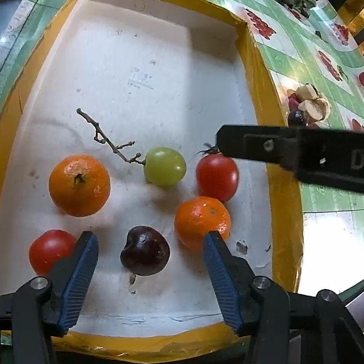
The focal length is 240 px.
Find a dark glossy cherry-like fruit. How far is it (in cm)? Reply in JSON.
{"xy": [145, 250], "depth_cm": 12.8}
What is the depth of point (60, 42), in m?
0.18
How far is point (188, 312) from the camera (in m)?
0.14
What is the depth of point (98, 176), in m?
0.13
